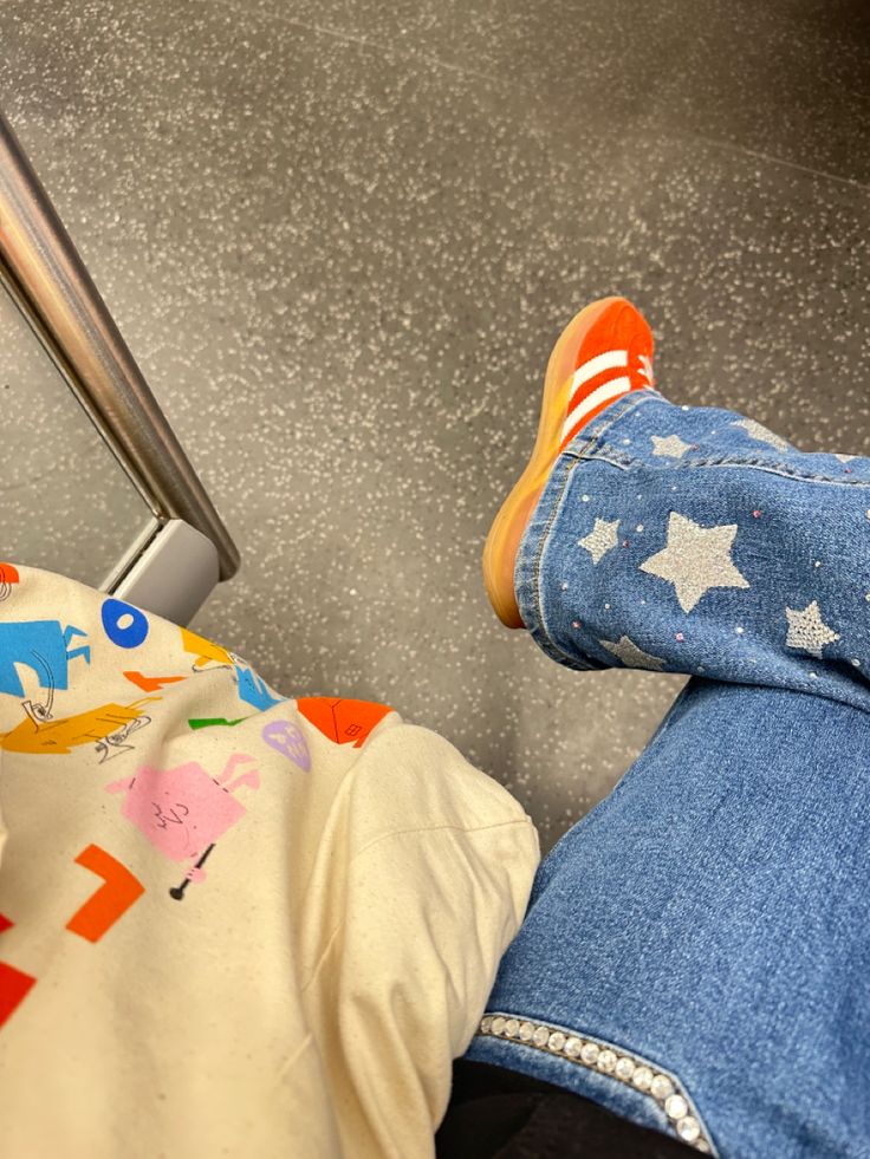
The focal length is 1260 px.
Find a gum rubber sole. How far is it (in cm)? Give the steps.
Location: (534, 467)
Opposite edges: (499, 618), (593, 301)
Size in the image = √((593 − 499)² + (618 − 301)²) = 331 px
Physical size ≈ 24.7 cm
Depth = focal length × physical size / size in the image = 1260 × 24.7 / 331 = 94.0 cm
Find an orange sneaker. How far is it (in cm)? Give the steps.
Location: (564, 411)
Opposite edges: (491, 603), (625, 300)
Size in the image = √((625 − 491)² + (603 − 300)²) = 331 px
Physical size ≈ 25.7 cm
Depth = focal length × physical size / size in the image = 1260 × 25.7 / 331 = 97.8 cm
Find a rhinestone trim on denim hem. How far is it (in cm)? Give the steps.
Location: (606, 1066)
Opposite edges: (488, 1014), (713, 1148)
Size in the image = √((713 − 488)² + (1148 − 1014)²) = 262 px
Physical size ≈ 11.1 cm
Depth = focal length × physical size / size in the image = 1260 × 11.1 / 262 = 53.4 cm
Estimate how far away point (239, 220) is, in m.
1.224
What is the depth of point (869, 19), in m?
1.287
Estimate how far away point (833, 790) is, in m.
0.629
